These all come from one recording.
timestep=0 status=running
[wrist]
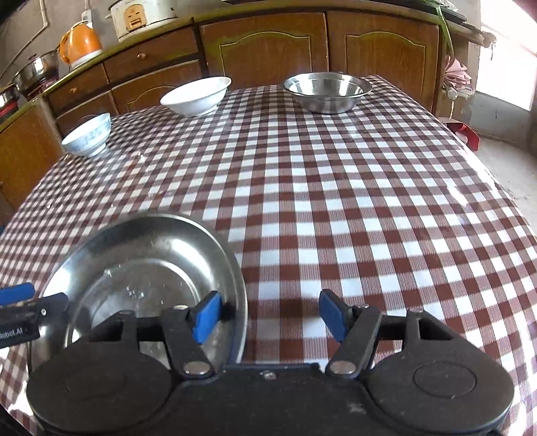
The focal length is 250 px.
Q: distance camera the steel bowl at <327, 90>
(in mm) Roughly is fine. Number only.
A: 429
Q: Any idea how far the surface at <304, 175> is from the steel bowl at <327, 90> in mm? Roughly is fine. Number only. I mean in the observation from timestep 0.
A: 283
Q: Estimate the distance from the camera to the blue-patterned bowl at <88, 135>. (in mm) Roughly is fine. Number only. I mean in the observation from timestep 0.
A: 371
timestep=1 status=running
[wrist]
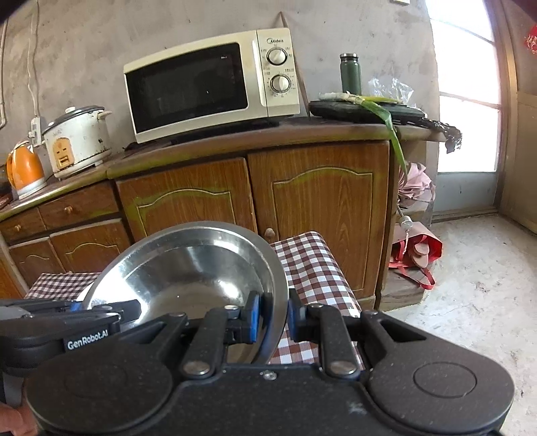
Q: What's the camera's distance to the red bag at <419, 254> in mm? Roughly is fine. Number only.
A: 895
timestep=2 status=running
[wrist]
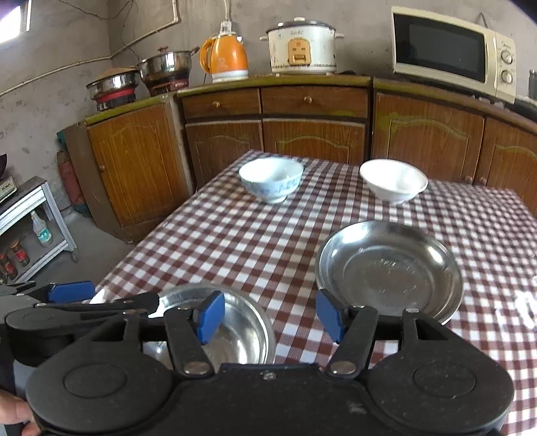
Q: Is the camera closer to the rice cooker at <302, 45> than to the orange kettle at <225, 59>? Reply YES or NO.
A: YES
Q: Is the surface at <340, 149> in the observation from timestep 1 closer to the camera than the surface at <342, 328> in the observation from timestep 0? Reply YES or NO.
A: NO
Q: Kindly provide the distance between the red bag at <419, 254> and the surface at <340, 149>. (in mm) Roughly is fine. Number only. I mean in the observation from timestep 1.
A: 623
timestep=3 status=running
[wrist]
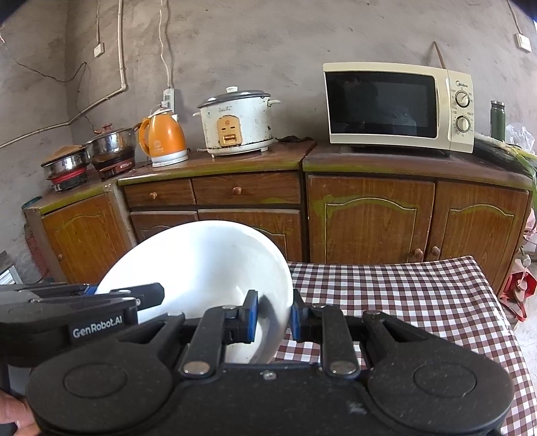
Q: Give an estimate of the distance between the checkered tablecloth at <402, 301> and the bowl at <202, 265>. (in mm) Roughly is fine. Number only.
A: 467
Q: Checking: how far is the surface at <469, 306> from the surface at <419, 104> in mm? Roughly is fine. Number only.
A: 539
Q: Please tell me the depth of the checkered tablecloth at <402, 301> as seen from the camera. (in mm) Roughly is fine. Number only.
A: 476
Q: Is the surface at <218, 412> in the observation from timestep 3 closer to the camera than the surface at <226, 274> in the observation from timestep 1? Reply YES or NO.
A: YES
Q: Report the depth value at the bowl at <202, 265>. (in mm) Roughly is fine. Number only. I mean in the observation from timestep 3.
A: 182
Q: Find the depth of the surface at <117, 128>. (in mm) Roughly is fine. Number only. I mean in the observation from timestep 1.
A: 922
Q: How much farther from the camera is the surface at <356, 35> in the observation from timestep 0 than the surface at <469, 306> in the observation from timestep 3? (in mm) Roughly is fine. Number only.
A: 109
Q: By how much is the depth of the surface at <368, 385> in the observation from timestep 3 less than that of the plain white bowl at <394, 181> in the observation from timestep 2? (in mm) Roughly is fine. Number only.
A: 469
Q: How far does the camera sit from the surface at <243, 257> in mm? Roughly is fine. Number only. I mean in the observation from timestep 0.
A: 206
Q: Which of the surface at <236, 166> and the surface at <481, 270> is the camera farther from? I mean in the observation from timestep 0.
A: surface at <236, 166>
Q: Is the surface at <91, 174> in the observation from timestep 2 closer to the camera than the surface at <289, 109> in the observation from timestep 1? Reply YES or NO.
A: NO
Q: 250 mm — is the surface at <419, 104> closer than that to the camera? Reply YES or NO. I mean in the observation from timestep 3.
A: NO
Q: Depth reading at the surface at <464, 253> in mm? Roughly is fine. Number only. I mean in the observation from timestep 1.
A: 1076
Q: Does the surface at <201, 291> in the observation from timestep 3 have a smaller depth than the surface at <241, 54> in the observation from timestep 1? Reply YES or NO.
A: YES
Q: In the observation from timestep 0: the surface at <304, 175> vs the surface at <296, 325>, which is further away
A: surface at <304, 175>
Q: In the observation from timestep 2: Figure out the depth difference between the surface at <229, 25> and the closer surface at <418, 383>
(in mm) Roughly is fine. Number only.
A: 962
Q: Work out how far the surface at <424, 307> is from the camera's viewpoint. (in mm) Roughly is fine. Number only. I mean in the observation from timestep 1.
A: 854
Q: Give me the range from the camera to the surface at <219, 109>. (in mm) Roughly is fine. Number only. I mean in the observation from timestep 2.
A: 873
